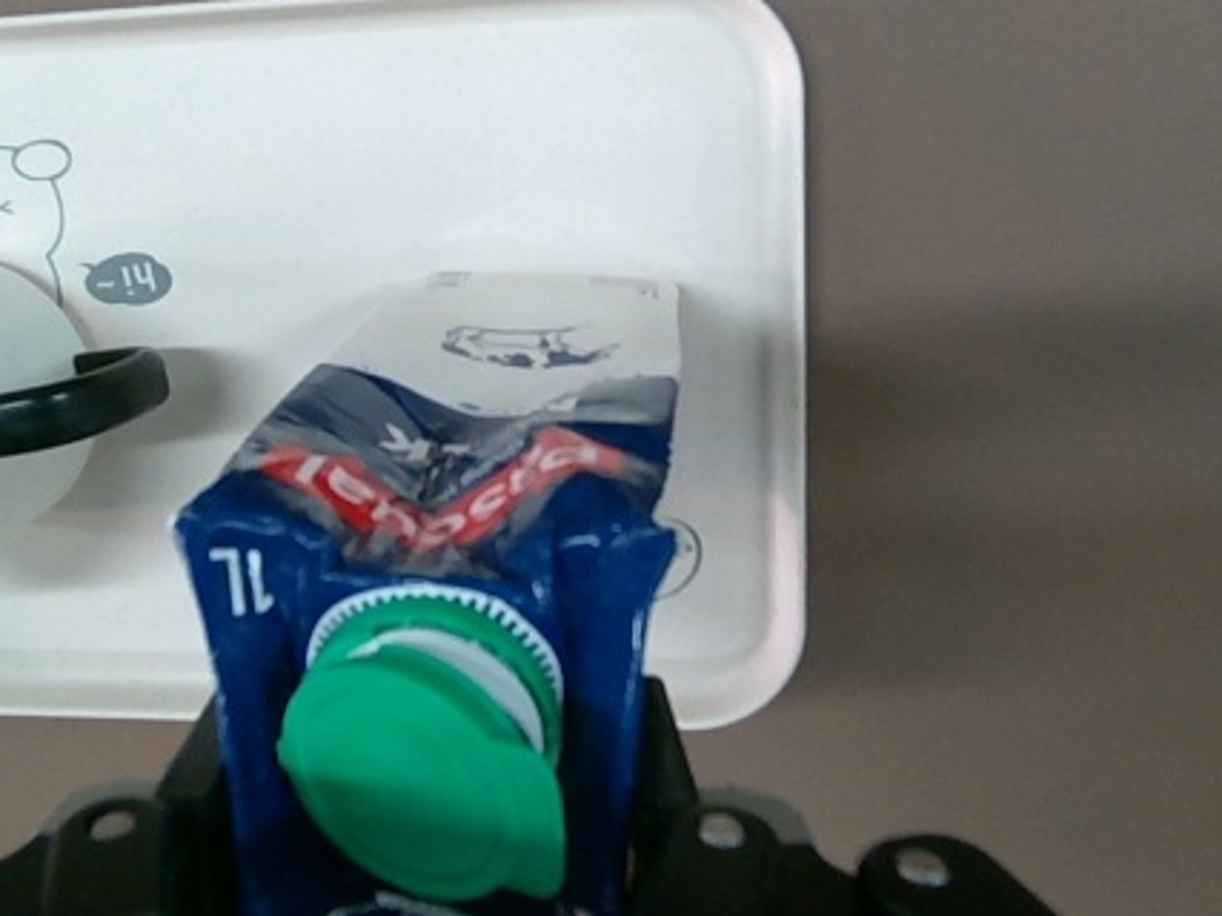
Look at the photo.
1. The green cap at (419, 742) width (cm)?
Roughly 3.3 cm.
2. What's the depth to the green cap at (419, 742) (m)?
Roughly 0.123 m.
